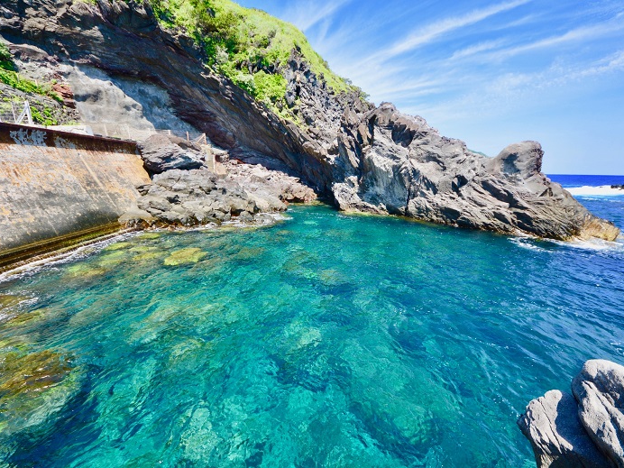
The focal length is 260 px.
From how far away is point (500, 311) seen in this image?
8.86 meters

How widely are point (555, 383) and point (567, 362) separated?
3.94ft

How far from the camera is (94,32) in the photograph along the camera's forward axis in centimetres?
2542

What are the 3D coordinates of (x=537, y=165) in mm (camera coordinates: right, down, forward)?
(17707, -5350, 19582)

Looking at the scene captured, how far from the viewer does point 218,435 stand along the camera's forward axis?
476cm

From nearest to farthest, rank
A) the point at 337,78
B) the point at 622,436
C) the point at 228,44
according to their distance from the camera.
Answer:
the point at 622,436 < the point at 228,44 < the point at 337,78

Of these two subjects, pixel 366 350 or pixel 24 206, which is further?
pixel 24 206

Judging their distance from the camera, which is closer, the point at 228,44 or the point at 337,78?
the point at 228,44

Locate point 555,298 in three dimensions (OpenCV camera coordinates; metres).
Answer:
(9.52, 2.54, 9.75)

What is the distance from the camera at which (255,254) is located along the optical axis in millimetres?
13843

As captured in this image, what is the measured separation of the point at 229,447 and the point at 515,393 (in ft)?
19.8

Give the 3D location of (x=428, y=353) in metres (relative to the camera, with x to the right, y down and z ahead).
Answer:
(3.17, 3.24, 6.89)

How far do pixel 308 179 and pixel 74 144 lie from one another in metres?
25.0

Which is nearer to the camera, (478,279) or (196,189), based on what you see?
(478,279)

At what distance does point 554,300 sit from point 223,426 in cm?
1197

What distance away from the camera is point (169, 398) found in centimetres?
552

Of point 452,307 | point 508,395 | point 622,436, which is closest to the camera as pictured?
point 622,436

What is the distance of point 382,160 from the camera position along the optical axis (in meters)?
25.1

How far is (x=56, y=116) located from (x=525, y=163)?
3966 cm

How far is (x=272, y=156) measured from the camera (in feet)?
119

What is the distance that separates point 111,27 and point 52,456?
3425 cm

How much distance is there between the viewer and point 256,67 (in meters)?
31.0

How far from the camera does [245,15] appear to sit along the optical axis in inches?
1359
